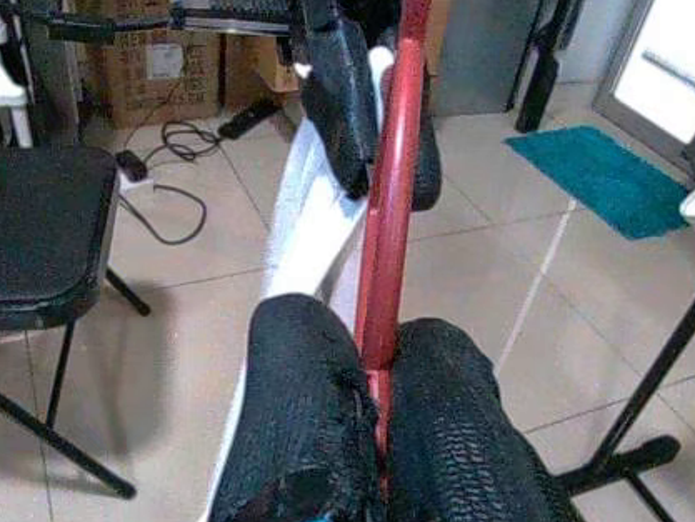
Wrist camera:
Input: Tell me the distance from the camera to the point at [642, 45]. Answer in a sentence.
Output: I'd estimate 1.964 m.
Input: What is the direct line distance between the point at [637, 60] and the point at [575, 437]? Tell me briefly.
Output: 1.295 m
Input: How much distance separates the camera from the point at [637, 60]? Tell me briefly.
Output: 1.986 m, roughly.
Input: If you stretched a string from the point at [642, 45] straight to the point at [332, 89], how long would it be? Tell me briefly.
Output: approx 2.049 m
